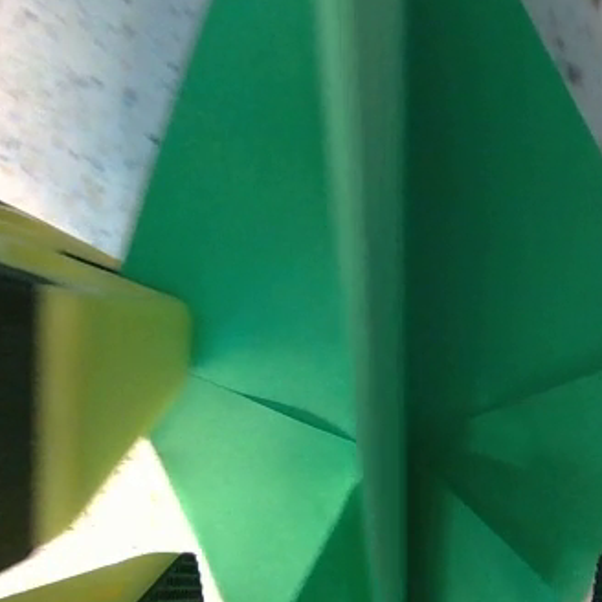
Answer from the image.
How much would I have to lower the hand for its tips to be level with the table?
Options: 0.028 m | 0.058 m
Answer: 0.028 m
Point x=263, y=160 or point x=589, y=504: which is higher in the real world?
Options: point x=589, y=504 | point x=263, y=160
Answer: point x=263, y=160
